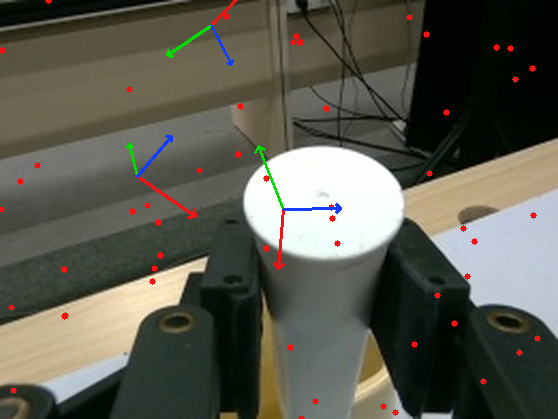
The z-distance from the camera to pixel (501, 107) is 1.3 meters.
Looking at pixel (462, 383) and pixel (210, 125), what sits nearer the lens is pixel (462, 383).
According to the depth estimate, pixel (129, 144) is 2.2 meters from the camera.
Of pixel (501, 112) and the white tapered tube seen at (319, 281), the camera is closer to the white tapered tube seen at (319, 281).
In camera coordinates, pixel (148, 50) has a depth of 1.4 meters.
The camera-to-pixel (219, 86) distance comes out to 1.6 meters.
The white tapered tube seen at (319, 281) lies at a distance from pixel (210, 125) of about 2.3 meters.
